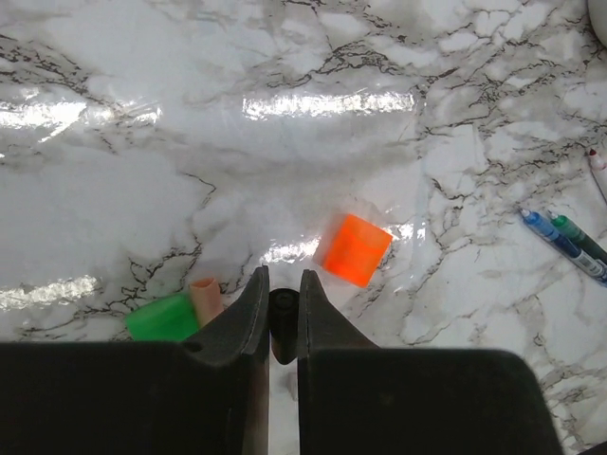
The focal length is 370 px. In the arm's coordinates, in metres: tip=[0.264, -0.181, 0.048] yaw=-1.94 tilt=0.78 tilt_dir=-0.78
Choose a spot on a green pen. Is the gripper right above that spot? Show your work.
Green pen: pixel (567, 227)
Where the gripper would land: (267, 259)
Gap right in the image ~ 0.199 m
Gap up in the image ~ 0.005 m
Image right, in the arm's axes = (cos(yaw), sin(yaw)) = (cos(-1.94), sin(-1.94)) = (-0.361, -0.933)
Image up, in the arm's axes = (-sin(yaw), cos(yaw)) = (0.933, -0.361)
Move = gap right * image right + gap up * image up = 0.199 * (-0.361, -0.933) + 0.005 * (0.933, -0.361) = (-0.067, -0.187) m
Goal = tip + move = (0.264, -0.181) + (-0.067, -0.187) = (0.197, -0.368) m
Length of the move = sqrt((-0.067)**2 + (-0.187)**2) = 0.199 m
Lined up (within 0.02 m)? 0.199 >= 0.02, so no
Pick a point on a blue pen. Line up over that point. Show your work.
Blue pen: pixel (534, 220)
Where the gripper would land: (267, 259)
Gap right in the image ~ 0.169 m
Gap up in the image ~ 0.011 m
Image right, in the arm's axes = (cos(yaw), sin(yaw)) = (cos(-1.94), sin(-1.94)) = (-0.361, -0.933)
Image up, in the arm's axes = (-sin(yaw), cos(yaw)) = (0.933, -0.361)
Move = gap right * image right + gap up * image up = 0.169 * (-0.361, -0.933) + 0.011 * (0.933, -0.361) = (-0.051, -0.162) m
Goal = tip + move = (0.264, -0.181) + (-0.051, -0.162) = (0.213, -0.343) m
Length of the move = sqrt((-0.051)**2 + (-0.162)**2) = 0.170 m
Lined up before the move (within 0.02 m)? 0.170 >= 0.02, so no
